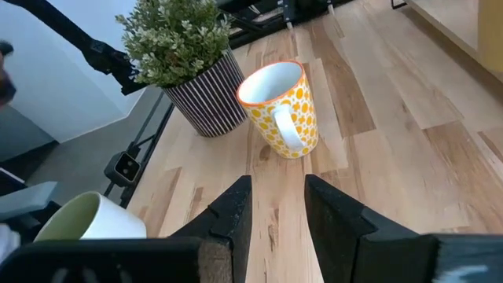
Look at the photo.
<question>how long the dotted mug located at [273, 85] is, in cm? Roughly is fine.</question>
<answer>13 cm end to end.</answer>
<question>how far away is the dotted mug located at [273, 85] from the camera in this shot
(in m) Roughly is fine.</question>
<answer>The dotted mug located at [273, 85] sits about 0.34 m away.</answer>
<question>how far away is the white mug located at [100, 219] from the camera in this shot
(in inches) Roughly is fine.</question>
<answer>The depth is 11 in.</answer>
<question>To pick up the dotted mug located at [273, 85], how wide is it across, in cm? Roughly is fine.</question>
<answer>Approximately 8 cm.</answer>
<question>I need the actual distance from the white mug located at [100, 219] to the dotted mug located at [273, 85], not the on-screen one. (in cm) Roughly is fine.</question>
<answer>About 27 cm.</answer>
